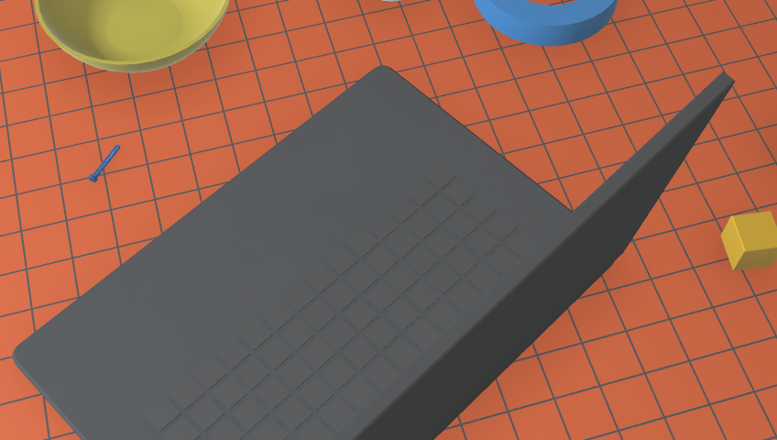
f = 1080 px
how far away is the block at pixel column 750, row 240 from the camera in this shot
[m]

0.711

Quick check: how far is the laptop at pixel column 344, row 281 from the block at pixel column 750, row 240? [m]

0.269

Tell me the distance from the viewpoint to the laptop at pixel column 344, row 281. [m]

0.712

Report the point-to-point distance between pixel column 619, row 76 and the bolt at pixel column 103, row 164. [m]

0.385

How far is pixel column 347, row 220 to pixel column 379, row 366? [m]

0.109

how far apart pixel column 7, row 380 and pixel column 660, row 108
[m]

0.493

